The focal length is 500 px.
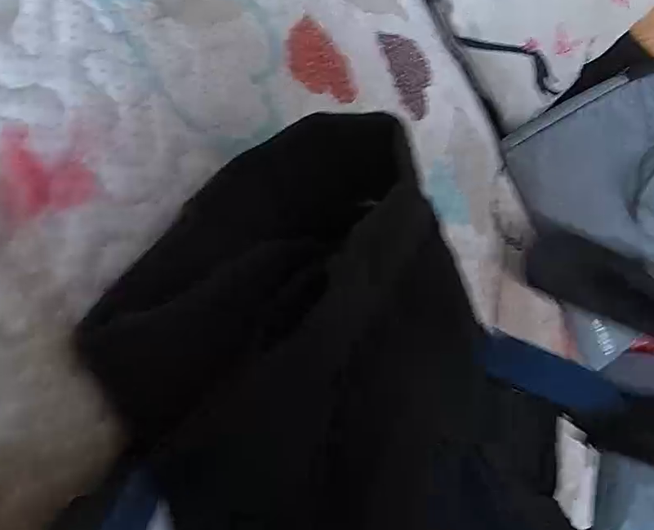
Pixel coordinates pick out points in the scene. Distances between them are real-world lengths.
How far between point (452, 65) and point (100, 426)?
1.448 feet

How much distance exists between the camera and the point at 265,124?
0.638 feet

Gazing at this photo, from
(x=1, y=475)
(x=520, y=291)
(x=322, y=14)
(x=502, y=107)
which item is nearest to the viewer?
(x=1, y=475)

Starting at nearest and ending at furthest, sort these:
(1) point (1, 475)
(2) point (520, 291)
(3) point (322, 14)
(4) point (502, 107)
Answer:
(1) point (1, 475) < (3) point (322, 14) < (2) point (520, 291) < (4) point (502, 107)

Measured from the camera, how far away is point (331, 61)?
0.859 feet

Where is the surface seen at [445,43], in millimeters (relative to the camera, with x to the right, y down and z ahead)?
(112, -212, 437)

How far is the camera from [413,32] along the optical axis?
0.38m

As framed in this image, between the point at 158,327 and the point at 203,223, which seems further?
the point at 203,223

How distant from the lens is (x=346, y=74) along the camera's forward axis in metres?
0.27

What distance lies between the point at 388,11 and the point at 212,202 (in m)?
0.29

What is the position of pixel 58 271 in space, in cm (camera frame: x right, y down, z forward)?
(-6.1, 0.1, 10.3)

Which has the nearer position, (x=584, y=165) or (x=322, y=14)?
(x=322, y=14)

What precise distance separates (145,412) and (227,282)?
0.04m

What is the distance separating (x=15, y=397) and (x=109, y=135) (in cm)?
7.5

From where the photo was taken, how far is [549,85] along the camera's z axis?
45.8 centimetres

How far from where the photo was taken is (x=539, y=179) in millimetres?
502

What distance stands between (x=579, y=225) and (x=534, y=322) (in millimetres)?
165

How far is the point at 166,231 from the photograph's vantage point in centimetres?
13.3

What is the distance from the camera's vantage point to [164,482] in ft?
0.34

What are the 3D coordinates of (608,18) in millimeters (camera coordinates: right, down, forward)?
(294, -266, 422)

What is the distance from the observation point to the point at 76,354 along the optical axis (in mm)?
101

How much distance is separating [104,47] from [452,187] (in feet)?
0.94

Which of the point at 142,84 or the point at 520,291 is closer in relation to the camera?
the point at 142,84
